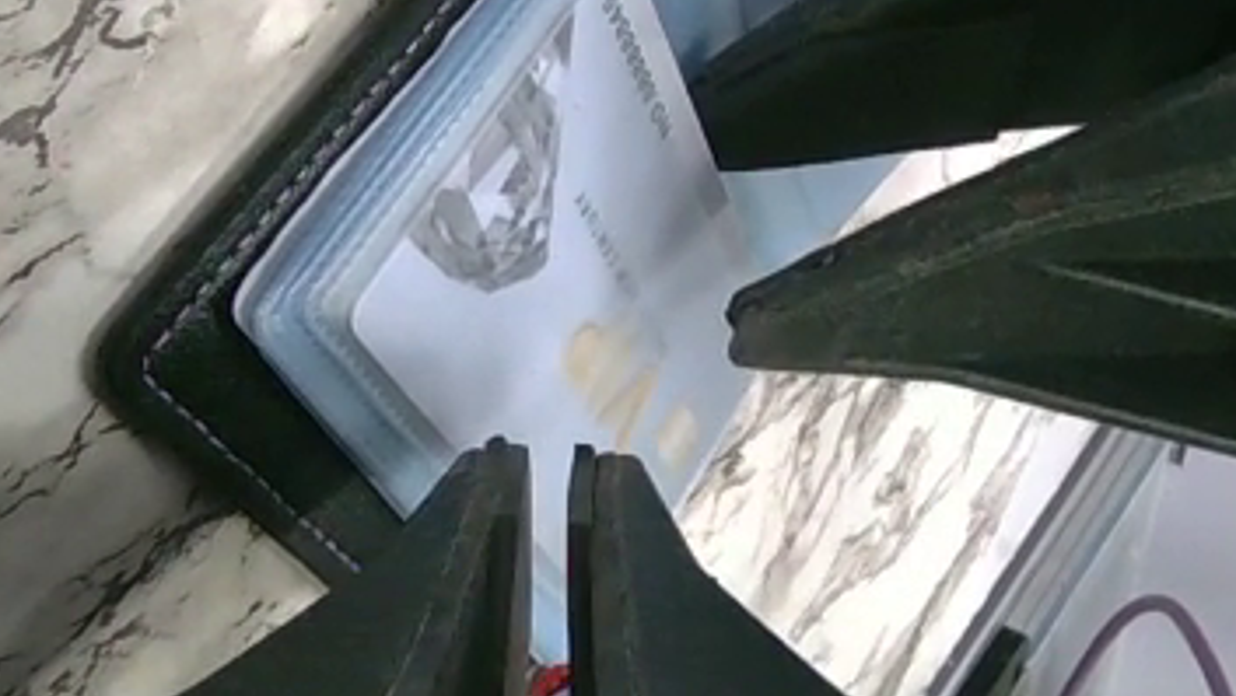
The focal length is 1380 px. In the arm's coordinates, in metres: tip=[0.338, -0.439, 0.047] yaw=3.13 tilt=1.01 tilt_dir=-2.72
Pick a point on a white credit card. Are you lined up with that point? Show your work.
White credit card: pixel (544, 309)
Where the gripper would land if lowered straight down: (444, 435)
Gap right in the image ≈ 0.018 m
Gap up in the image ≈ 0.008 m
Image right, in the arm's axes = (cos(yaw), sin(yaw)) = (cos(3.13), sin(3.13)) = (-1.000, 0.012)
Image up, in the arm's axes = (-sin(yaw), cos(yaw)) = (-0.012, -1.000)
Move = gap right × image right + gap up × image up = 0.018 × (-1.000, 0.012) + 0.008 × (-0.012, -1.000) = (-0.018, -0.008) m
Goal = tip + move = (0.338, -0.439) + (-0.018, -0.008) = (0.320, -0.447) m
Distance to move = √((-0.018)² + (-0.008)²) = 0.01970 m
Lined up (within 0.02 m)? 0.01970 < 0.02, so yes
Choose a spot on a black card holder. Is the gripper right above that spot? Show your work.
Black card holder: pixel (187, 379)
Where the gripper would land if lowered straight down: (444, 435)
Gap right in the image ≈ -0.027 m
Gap up in the image ≈ 0.019 m
Image right, in the arm's axes = (cos(yaw), sin(yaw)) = (cos(3.13), sin(3.13)) = (-1.000, 0.012)
Image up, in the arm's axes = (-sin(yaw), cos(yaw)) = (-0.012, -1.000)
Move = gap right × image right + gap up × image up = -0.027 × (-1.000, 0.012) + 0.019 × (-0.012, -1.000) = (0.027, -0.019) m
Goal = tip + move = (0.338, -0.439) + (0.027, -0.019) = (0.365, -0.458) m
Distance to move = √(0.027² + (-0.019)²) = 0.033 m
Lined up (within 0.02 m)? 0.033 ≥ 0.02, so no
